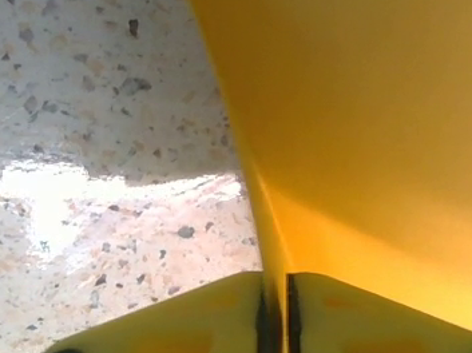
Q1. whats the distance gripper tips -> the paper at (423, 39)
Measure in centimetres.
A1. about 6.1 cm

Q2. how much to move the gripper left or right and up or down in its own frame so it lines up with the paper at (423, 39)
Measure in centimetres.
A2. right 3.1 cm; up 3.4 cm

